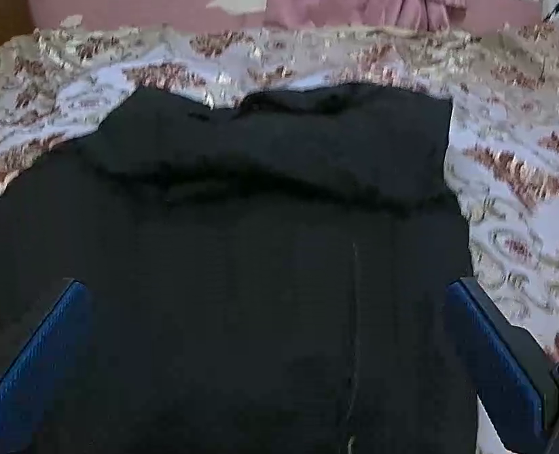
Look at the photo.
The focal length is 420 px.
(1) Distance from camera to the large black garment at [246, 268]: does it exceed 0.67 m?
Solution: no
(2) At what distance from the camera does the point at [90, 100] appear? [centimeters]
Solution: That's 68.6 cm.
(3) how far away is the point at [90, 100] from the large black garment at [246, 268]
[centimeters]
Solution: Around 52.8 cm.
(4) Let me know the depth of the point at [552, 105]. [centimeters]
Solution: 87.3 cm or so.
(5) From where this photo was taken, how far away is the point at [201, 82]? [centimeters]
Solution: Estimated at 82.1 cm.
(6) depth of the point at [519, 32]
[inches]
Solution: Approximately 42.4 in.
